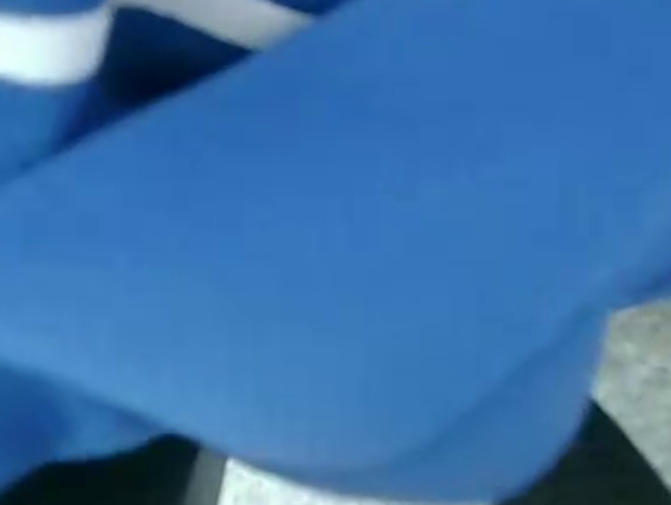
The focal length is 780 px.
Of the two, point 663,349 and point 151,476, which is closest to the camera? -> point 151,476
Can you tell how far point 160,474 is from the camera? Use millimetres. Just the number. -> 97
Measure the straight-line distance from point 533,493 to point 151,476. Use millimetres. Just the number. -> 45
